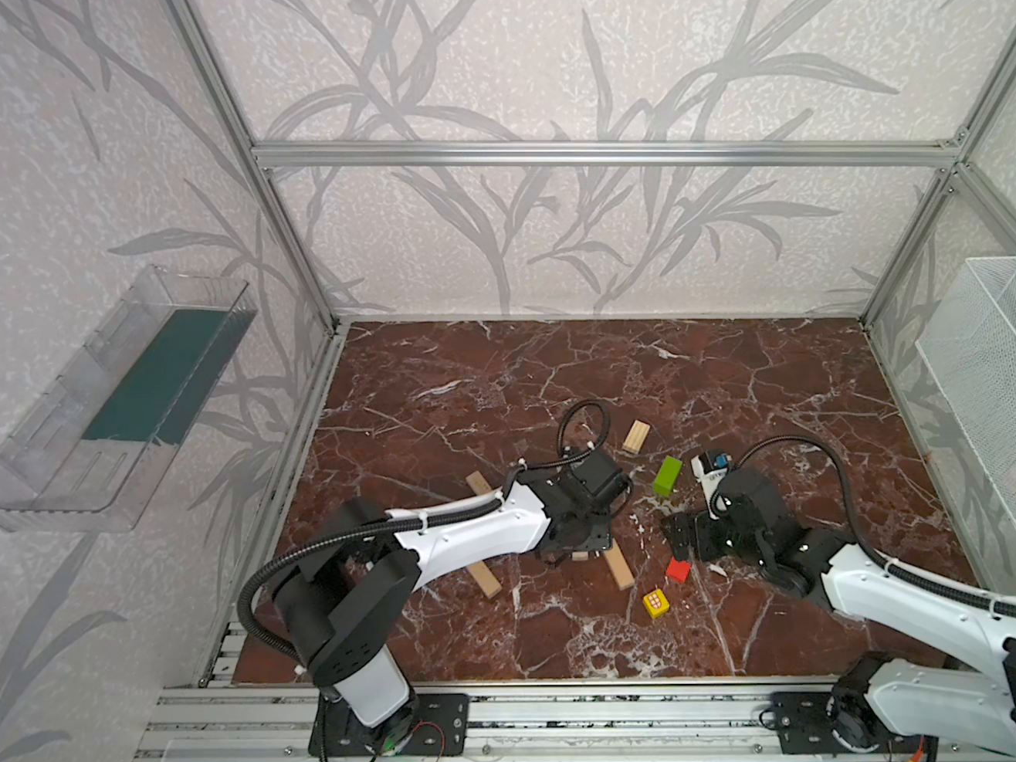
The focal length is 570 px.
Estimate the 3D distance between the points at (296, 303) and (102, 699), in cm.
71.8
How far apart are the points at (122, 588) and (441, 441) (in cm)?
48.6
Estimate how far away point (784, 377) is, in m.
1.152
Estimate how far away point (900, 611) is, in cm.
53.7
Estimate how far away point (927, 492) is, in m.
0.983
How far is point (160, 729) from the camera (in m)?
0.766
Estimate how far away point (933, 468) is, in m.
1.063
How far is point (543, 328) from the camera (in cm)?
123.0
